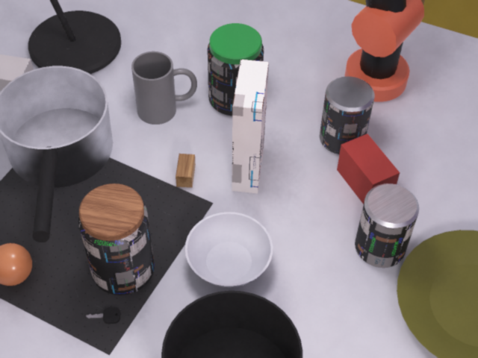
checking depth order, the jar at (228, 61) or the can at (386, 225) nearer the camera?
can

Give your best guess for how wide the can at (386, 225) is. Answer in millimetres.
71

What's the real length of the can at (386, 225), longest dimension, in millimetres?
124

